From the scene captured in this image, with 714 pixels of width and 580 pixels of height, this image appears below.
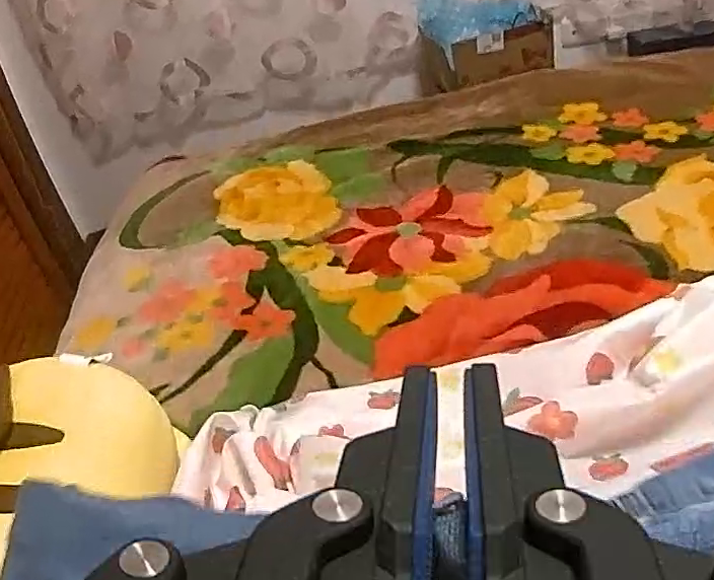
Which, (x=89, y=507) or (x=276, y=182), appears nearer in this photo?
(x=89, y=507)

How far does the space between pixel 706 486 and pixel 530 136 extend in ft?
2.776

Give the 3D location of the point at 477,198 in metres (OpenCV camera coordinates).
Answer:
(0.172, -0.132, 0.885)

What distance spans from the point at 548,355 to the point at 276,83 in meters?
1.488

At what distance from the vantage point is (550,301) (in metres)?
0.691

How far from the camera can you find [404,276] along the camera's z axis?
786 mm

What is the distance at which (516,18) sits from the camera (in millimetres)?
1546

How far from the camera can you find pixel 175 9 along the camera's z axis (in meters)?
1.644

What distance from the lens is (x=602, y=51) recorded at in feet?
5.645

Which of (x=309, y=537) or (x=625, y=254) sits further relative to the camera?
(x=625, y=254)

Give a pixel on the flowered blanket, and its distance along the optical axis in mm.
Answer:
(539, 211), 827 mm

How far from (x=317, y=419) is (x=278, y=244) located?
0.402 meters

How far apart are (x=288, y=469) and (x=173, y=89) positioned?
1580mm

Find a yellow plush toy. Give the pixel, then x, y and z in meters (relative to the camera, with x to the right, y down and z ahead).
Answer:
(62, 444), at (-0.248, 0.131, 0.474)

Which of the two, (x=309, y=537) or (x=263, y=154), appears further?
(x=263, y=154)

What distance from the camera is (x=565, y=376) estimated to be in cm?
49.9

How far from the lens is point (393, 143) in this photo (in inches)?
41.75

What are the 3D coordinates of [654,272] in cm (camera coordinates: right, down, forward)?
(34.7, -1.7, 67.8)

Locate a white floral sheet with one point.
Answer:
(670, 353)

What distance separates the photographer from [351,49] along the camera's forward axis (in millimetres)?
1739
